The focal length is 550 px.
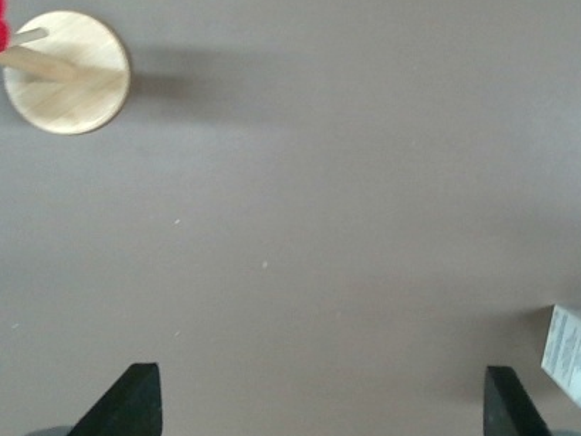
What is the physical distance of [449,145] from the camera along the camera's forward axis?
562mm

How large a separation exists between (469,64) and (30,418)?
606 millimetres

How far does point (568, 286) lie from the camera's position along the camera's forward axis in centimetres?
56.5

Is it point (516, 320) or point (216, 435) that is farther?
point (216, 435)

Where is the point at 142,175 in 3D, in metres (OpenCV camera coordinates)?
(-0.153, -0.046, 0.599)

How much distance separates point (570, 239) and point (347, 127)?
10.52 inches

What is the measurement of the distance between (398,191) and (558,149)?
0.578 ft

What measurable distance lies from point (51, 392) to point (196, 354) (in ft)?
0.54

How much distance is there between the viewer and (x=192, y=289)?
607 millimetres

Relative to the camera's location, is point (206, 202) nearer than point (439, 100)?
No

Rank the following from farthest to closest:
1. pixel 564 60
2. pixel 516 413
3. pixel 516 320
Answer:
pixel 516 320 > pixel 564 60 > pixel 516 413

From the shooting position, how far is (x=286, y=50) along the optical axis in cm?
56.9

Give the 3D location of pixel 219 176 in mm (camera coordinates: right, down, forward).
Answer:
(-73, -44, 591)

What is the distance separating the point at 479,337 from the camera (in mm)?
581

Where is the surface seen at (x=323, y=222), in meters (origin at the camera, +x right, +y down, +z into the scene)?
(0.036, 0.004, 0.585)

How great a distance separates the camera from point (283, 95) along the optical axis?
575 mm

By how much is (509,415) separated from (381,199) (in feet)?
1.51

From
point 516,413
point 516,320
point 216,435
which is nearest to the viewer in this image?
point 516,413

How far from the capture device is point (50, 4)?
58.9 centimetres

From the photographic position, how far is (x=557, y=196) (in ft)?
1.82

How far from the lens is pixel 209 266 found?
1.977 feet

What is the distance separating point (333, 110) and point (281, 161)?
76mm

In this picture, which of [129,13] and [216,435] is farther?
[216,435]
